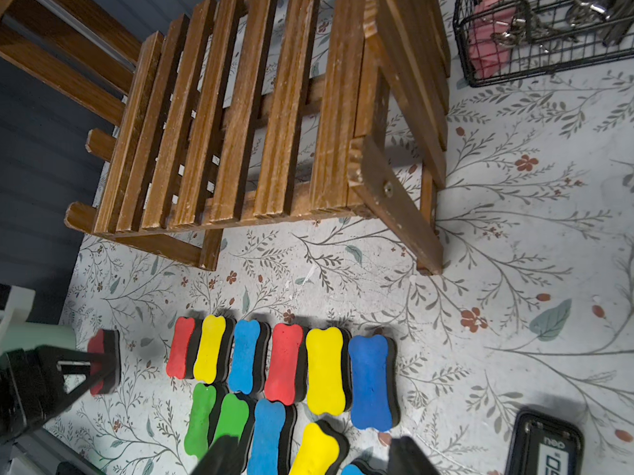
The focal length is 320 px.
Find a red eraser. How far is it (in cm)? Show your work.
Position in the image: (284, 387)
Endpoints: (270, 361), (305, 367)
Span in pixels = √((305 - 270)² + (367 - 361)²) = 36 px
Real span ≈ 3.7 cm
Distance = focal length × real span / span in pixels = 320 × 3.7 / 36 = 32.9 cm
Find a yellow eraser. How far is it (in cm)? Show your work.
Position in the image: (329, 381)
Endpoints: (307, 371), (347, 371)
Span in pixels = 347 - 307 = 40 px
Real span ≈ 3.9 cm
Distance = focal length × real span / span in pixels = 320 × 3.9 / 40 = 31.2 cm
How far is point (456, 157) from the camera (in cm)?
29.9
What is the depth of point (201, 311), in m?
0.433
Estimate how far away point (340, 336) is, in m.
0.295
